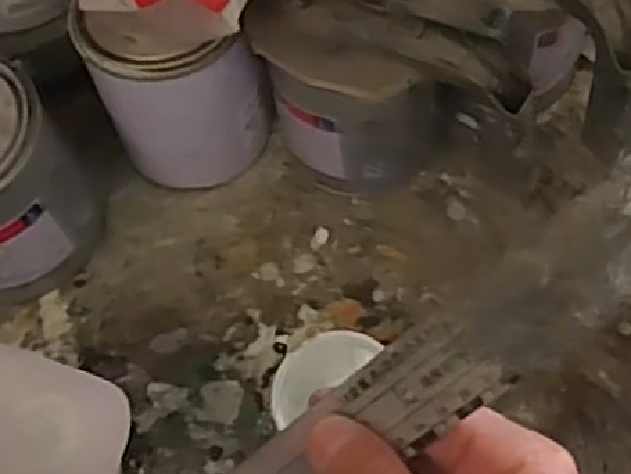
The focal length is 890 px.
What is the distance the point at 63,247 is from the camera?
56.0 centimetres

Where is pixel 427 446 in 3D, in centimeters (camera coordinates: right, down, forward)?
(3.6, 6.6, 28.7)

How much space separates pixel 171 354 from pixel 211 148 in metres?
0.132

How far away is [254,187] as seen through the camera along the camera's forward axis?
0.613 m

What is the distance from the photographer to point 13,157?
488 mm

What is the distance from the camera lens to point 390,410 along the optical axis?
292 mm

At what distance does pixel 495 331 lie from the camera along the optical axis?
10.61 inches

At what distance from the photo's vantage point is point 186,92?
53.2cm

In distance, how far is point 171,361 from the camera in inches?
22.43

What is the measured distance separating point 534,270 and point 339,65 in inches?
9.95

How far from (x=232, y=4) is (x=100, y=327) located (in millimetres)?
241

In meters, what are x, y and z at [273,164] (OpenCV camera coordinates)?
(-0.029, -0.051, 0.620)

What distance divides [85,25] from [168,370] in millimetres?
217

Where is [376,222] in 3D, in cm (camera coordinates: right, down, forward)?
(4.2, -1.1, 60.6)

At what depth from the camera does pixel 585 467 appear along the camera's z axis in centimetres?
52.6

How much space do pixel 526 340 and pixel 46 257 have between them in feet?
1.209

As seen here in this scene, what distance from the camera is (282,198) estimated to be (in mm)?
612

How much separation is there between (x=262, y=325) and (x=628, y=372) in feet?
0.749
